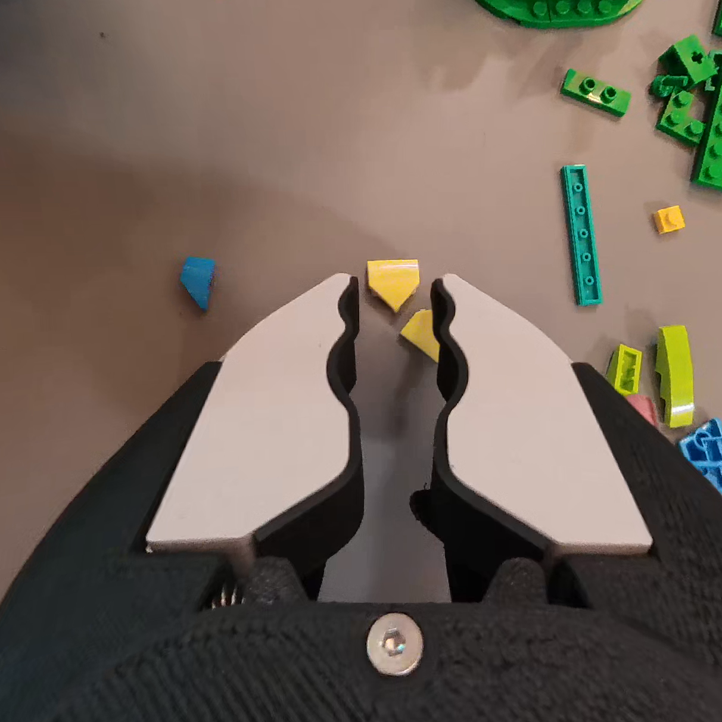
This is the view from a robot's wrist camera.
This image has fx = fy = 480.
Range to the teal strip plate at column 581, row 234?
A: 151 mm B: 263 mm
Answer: A
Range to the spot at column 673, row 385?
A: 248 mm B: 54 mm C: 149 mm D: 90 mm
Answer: C
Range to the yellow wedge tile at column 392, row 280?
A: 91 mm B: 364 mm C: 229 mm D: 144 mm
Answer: D
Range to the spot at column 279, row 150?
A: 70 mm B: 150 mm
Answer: B
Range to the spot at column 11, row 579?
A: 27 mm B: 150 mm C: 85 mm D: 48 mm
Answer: B
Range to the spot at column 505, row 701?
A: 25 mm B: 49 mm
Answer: B
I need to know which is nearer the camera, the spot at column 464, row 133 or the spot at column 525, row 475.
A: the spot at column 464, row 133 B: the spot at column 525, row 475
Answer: B
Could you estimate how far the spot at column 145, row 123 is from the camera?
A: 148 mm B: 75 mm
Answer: A
